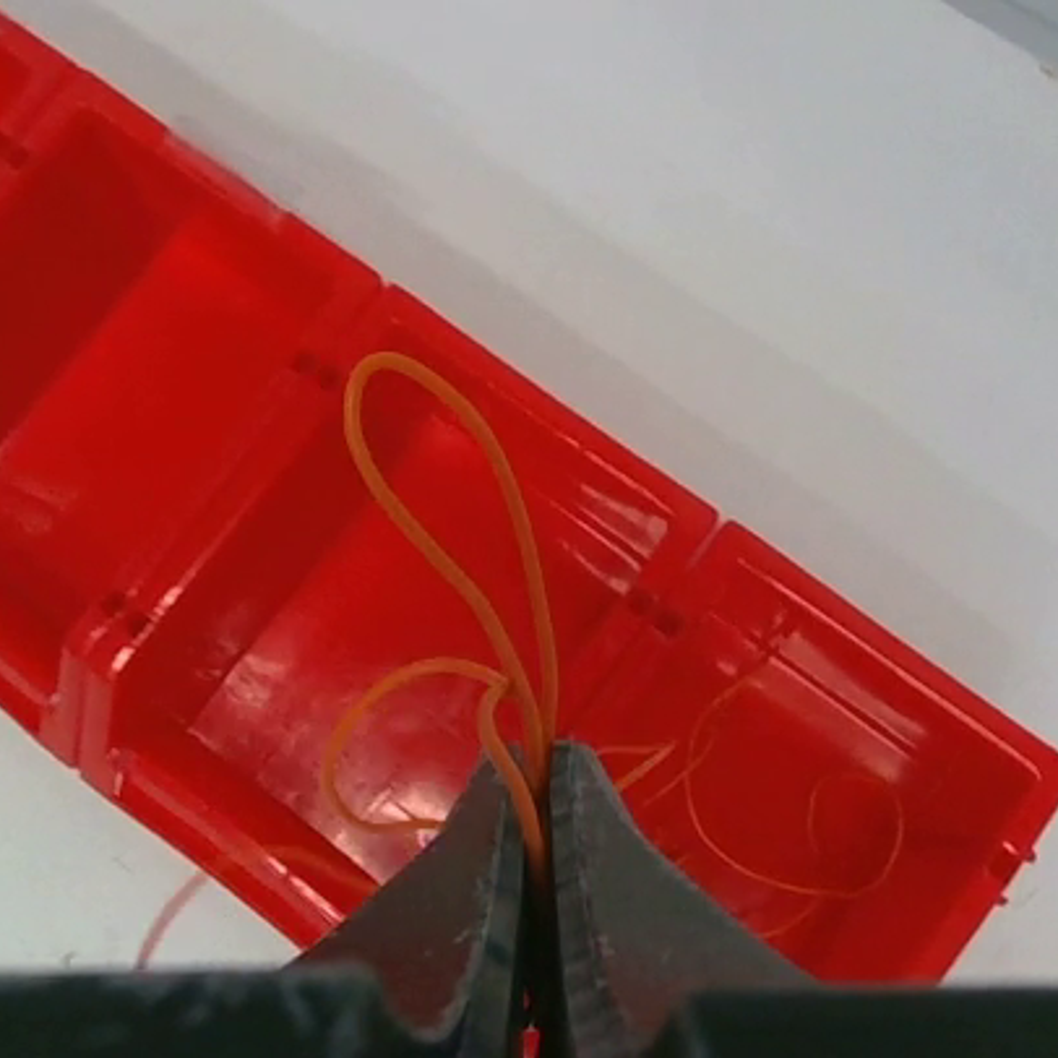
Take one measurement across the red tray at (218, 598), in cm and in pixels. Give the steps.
Real size ≈ 17.7 cm
Opposite edges: (91, 781), (421, 306)
Size in pixels = √((421 - 91)² + (781 - 306)²) = 578 px
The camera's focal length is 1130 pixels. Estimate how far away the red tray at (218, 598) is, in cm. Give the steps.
Depth = focal length · real size / size in pixels = 1130 · 17.7 / 578 = 34.6 cm
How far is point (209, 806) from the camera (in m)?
0.35
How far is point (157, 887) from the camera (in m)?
0.39
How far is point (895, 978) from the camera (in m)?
0.30
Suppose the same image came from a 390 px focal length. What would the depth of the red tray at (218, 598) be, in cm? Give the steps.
Depth = focal length · real size / size in pixels = 390 · 17.7 / 578 = 11.9 cm
